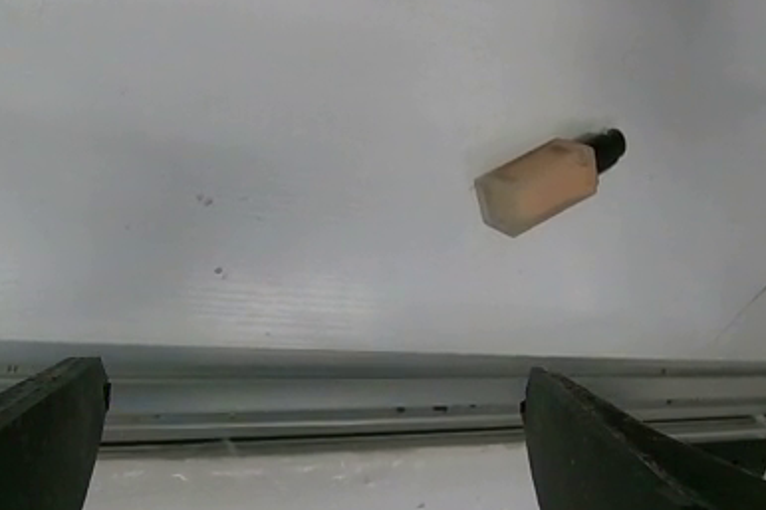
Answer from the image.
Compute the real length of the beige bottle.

Tip to tip, the beige bottle measures about 0.101 m.

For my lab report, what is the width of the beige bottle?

The width across the beige bottle works out to 0.041 m.

